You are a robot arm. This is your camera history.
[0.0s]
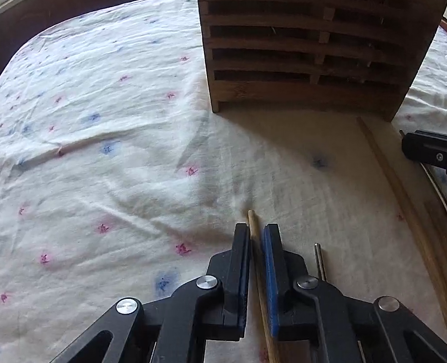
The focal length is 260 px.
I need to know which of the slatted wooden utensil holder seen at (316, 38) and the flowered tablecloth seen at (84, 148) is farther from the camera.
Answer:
flowered tablecloth
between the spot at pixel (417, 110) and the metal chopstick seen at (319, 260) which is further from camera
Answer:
spot at pixel (417, 110)
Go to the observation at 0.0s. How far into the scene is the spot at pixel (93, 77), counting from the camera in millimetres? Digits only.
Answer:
234
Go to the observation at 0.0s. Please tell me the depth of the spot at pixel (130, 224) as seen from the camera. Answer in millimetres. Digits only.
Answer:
147
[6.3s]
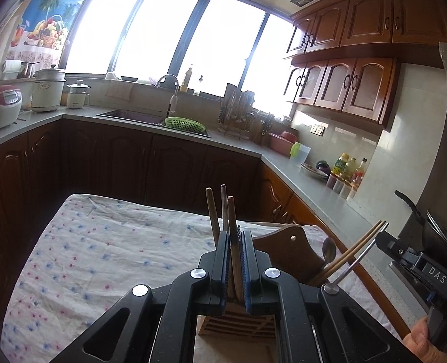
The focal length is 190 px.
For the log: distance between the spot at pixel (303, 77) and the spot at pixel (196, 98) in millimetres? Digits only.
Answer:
1033
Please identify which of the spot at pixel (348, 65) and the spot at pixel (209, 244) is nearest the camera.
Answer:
spot at pixel (209, 244)
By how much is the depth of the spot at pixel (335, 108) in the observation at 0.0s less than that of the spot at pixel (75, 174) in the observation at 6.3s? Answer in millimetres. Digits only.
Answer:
915
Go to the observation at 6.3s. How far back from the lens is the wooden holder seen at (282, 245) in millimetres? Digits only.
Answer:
213
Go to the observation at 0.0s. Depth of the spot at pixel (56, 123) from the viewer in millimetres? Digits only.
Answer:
202
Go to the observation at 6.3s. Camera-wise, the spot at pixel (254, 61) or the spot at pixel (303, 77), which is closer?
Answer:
spot at pixel (303, 77)
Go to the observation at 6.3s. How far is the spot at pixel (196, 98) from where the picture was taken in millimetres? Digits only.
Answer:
1641
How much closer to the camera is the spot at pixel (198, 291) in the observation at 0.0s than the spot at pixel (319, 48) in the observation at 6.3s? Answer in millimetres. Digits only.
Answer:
1043
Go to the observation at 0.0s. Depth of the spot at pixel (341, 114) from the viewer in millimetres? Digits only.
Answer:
186
